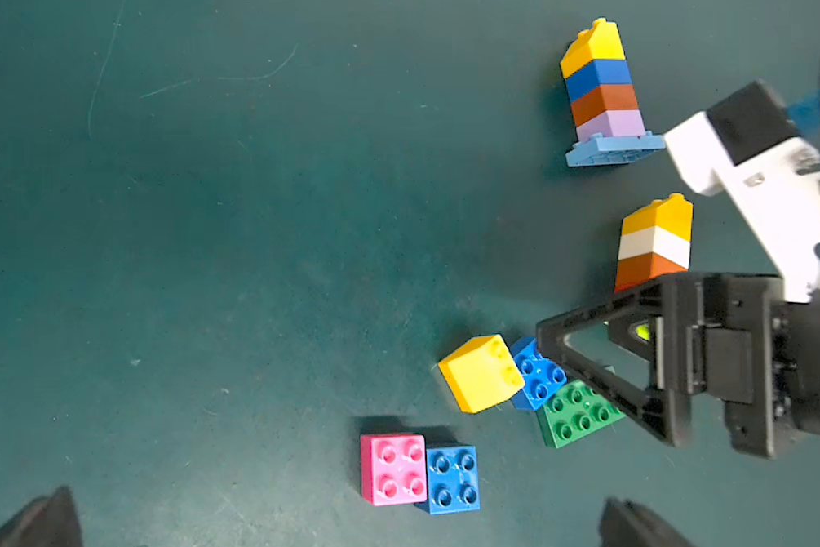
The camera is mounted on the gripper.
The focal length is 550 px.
Input: Suppose a bug flipped the camera feed horizontally. Would the pink brick @ column 393, row 451 then show up to the right or left of the green brick @ column 578, row 411?
Output: Right.
Input: If the left and right halves of the photo were swapped, would the green brick @ column 578, row 411 end up in the right half?
Output: No.
Input: Rotate this image 180 degrees: would the blue brick @ column 454, row 461 then appear lower than the yellow brick @ column 480, row 373?
Output: No.
Input: Swiping the yellow brick @ column 480, row 373 toward the gripper: right or left, from the camera's view?
Output: Left.
